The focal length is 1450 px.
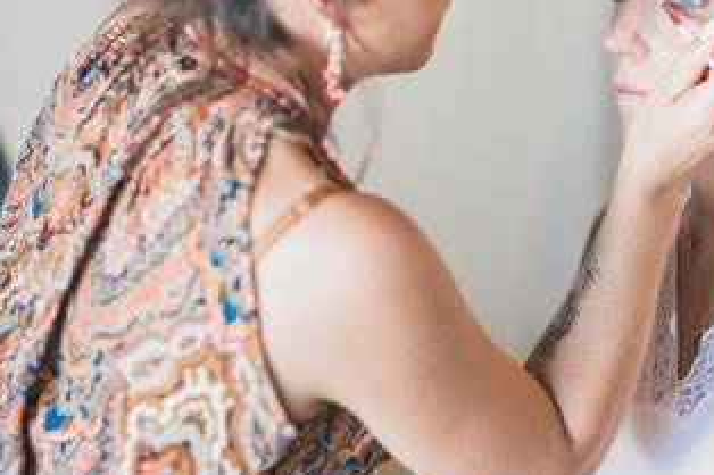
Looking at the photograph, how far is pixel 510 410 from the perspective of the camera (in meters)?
0.99

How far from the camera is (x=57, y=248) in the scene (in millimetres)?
1048

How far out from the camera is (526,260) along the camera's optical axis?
3.09 metres

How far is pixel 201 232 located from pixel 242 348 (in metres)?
0.08

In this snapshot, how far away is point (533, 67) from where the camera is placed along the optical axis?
9.91 ft

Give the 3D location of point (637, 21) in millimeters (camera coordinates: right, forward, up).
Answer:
(275, 1400, 211)

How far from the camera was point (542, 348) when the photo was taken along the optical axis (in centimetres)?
122

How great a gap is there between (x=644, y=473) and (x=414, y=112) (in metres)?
1.64

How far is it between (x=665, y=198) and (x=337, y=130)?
1808 millimetres

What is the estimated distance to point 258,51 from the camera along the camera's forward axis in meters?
1.01

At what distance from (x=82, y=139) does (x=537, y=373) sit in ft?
1.24

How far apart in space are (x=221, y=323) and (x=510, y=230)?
215 centimetres

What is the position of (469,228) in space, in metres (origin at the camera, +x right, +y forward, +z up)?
(0.23, 3.02, 0.02)

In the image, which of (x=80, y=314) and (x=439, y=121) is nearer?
(x=80, y=314)

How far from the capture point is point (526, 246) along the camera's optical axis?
10.1 ft

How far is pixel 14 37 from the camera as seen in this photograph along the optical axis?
2558 millimetres

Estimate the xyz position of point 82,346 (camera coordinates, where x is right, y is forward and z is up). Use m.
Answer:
(-0.19, 1.02, -0.07)

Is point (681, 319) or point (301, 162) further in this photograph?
point (681, 319)

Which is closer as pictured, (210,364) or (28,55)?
(210,364)

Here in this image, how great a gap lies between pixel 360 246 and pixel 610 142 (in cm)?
233

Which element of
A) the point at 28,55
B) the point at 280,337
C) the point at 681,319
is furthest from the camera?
the point at 28,55

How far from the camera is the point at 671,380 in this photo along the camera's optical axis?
1.40 metres

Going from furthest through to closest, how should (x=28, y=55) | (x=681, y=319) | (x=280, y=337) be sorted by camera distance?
1. (x=28, y=55)
2. (x=681, y=319)
3. (x=280, y=337)
